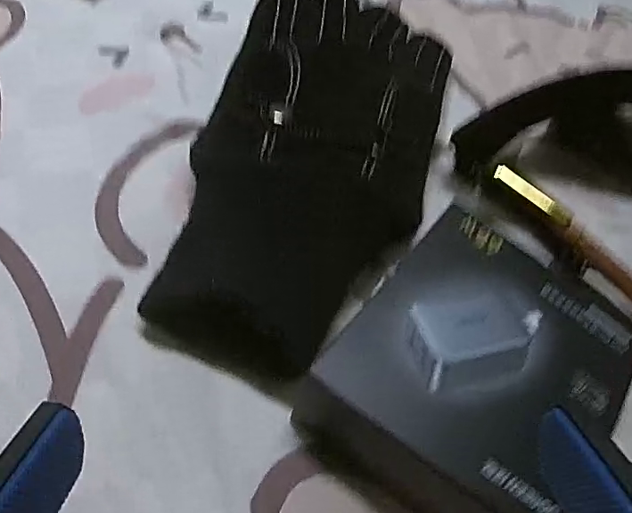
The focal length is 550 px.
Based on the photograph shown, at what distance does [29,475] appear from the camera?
85 mm

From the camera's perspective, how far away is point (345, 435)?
0.567 ft

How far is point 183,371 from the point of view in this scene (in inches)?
8.11

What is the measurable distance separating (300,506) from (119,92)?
0.25 metres

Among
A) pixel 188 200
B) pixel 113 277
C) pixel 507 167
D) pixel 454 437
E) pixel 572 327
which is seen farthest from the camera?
pixel 507 167

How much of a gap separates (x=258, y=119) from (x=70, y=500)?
0.18m

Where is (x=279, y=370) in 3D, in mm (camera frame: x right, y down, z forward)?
(-14, 43, 204)

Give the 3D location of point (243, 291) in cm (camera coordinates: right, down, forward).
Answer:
(-2.5, 1.2, 18.8)

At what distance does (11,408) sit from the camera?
0.602 feet

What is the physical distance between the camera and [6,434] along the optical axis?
0.18 m

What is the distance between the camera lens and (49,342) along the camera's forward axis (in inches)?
7.99

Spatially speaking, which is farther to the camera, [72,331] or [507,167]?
[507,167]

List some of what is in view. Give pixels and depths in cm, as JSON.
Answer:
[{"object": "box", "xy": [477, 385], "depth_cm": 17.1}]

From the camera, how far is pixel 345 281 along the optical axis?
8.40 inches

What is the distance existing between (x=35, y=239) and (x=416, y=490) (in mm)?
195

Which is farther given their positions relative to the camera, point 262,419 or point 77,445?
point 262,419

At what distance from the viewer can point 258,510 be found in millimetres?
179

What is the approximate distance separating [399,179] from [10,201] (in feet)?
0.62
